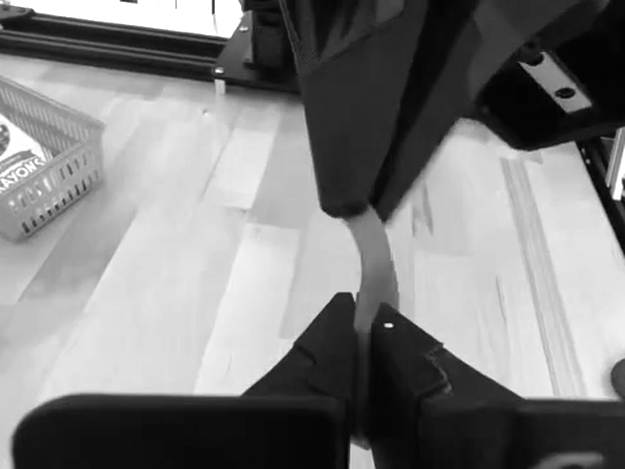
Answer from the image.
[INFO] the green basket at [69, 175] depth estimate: 0.339 m
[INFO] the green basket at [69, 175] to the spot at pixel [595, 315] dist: 0.431 m
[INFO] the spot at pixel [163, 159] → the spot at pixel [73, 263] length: 0.132 m
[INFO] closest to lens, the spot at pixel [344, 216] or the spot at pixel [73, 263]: The spot at pixel [344, 216]
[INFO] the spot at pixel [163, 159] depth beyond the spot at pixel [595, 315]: 0.080 m
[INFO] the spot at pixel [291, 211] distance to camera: 0.370 m
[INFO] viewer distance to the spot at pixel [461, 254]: 0.352 m
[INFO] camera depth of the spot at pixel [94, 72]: 0.491 m
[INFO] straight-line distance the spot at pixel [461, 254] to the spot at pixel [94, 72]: 0.454 m
